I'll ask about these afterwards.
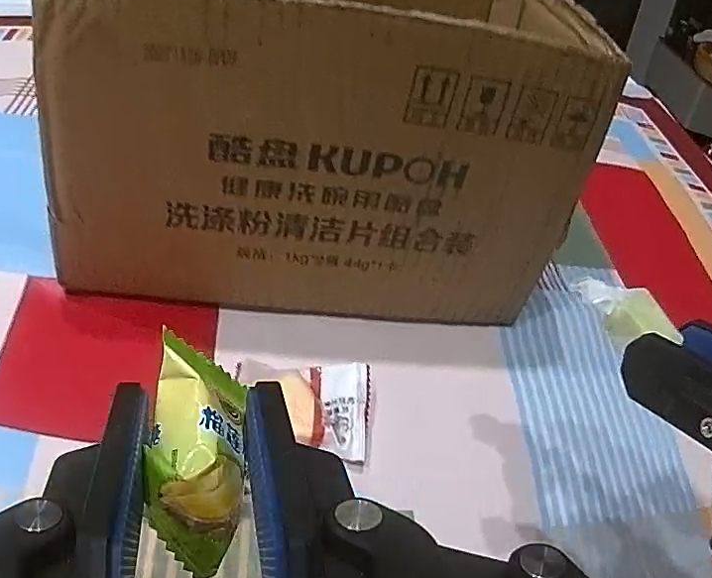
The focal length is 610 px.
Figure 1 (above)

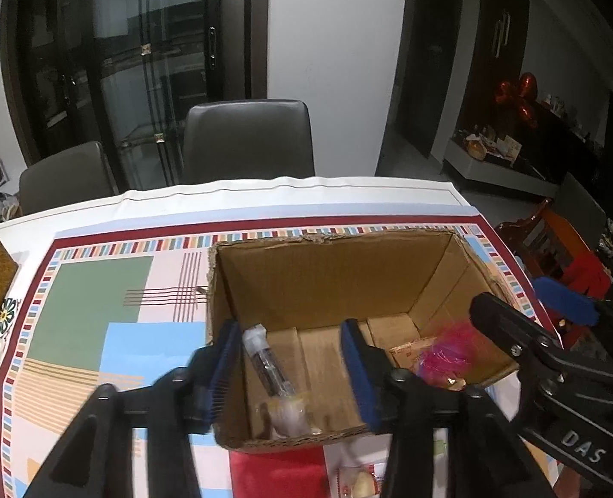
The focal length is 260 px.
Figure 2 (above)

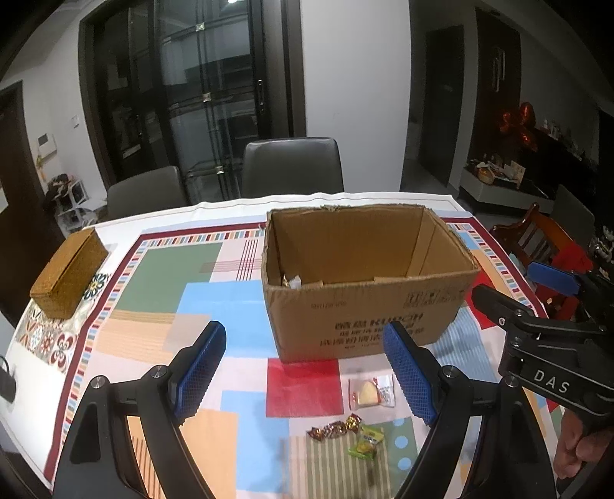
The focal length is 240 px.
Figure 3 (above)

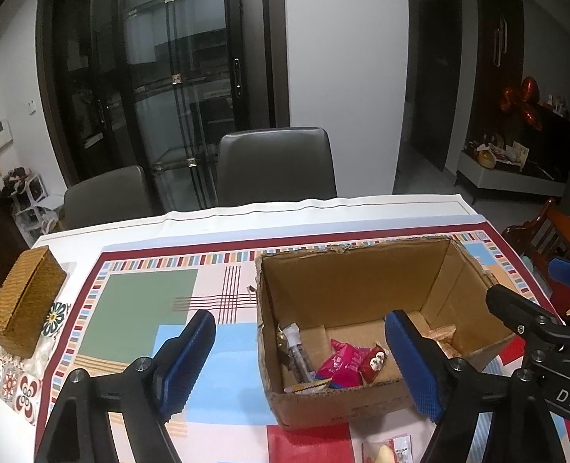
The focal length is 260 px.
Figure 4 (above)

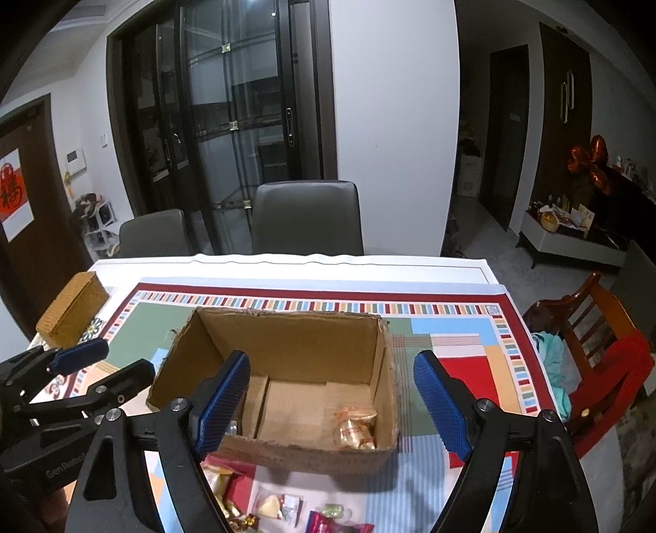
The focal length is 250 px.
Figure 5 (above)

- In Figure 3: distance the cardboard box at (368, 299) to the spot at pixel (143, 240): 61.9 centimetres.
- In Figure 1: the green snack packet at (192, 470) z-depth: 9.8 centimetres.
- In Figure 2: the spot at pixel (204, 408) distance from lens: 6.6 centimetres.
